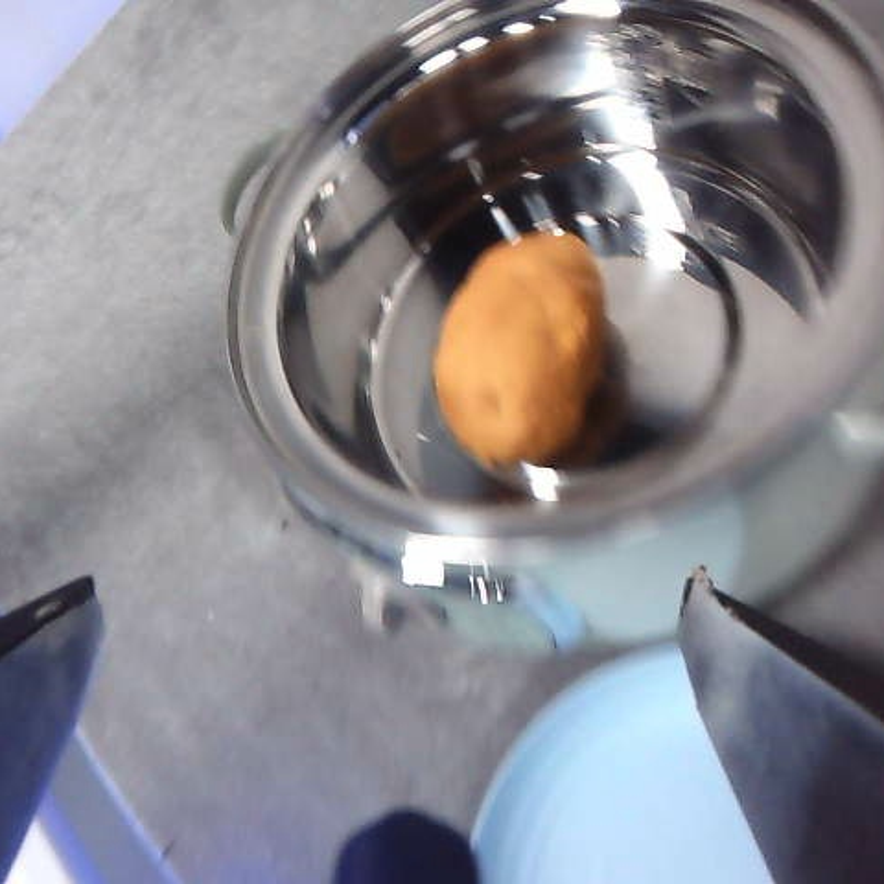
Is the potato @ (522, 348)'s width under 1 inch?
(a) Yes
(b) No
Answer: (b)
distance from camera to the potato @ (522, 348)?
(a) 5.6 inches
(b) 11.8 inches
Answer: (b)
